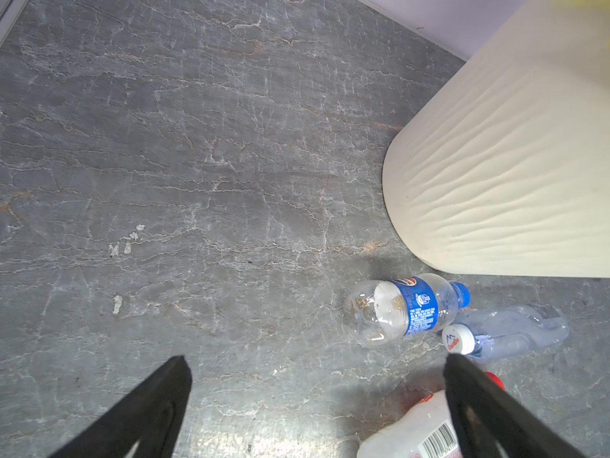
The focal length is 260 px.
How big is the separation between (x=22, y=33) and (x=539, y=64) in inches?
17.60

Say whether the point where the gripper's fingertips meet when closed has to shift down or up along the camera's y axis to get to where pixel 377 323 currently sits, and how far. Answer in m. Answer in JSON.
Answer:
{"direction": "down", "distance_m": 0.035}

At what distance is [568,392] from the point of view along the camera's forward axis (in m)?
0.385

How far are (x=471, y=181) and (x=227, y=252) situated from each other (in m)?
0.242

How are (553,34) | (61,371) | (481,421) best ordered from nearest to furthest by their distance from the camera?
(481,421) < (553,34) < (61,371)

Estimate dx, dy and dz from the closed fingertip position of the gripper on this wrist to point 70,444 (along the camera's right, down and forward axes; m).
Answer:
(-0.056, -0.004, -0.034)

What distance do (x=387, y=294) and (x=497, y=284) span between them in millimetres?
239

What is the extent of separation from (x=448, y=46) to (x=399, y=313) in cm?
45.8

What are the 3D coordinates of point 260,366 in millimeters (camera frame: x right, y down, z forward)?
(-45, 131, 267)

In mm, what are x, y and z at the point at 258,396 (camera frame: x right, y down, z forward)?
(-47, 157, 261)

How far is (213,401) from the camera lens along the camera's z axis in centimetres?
25.0

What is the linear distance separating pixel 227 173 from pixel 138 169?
8.7 centimetres

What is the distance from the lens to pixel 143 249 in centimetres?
25.6

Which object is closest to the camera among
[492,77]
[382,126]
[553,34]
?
[553,34]

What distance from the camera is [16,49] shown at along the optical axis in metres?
0.255

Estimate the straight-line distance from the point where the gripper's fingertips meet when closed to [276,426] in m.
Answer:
0.216

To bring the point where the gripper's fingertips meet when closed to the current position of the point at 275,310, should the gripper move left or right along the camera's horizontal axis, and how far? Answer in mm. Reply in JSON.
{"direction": "left", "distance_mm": 34}

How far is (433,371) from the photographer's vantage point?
324 mm

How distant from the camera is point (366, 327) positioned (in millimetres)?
253

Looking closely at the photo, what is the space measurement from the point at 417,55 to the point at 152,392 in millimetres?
521

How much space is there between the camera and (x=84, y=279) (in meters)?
0.238

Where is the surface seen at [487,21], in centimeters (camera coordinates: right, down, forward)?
(31.1, -33.0, 42.5)

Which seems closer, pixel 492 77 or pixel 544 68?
pixel 544 68

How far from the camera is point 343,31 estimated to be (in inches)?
15.03

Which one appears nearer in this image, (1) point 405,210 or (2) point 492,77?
(2) point 492,77

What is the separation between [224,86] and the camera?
12.25 inches
